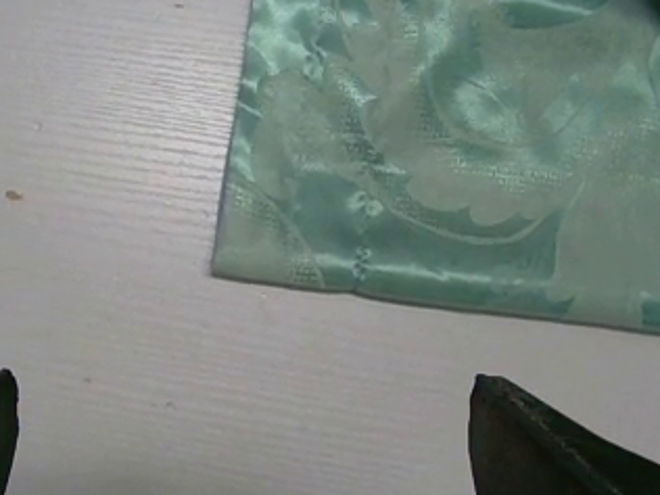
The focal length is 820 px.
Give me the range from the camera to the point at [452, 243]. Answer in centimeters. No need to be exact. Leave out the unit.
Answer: 34
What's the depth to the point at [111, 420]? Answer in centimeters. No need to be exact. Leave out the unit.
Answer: 32
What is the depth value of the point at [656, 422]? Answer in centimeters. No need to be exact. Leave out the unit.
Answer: 35
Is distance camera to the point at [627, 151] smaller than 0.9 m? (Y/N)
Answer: Y
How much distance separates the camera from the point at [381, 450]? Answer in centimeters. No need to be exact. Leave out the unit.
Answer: 33
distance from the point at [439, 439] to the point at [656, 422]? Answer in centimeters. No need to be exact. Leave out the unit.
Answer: 9
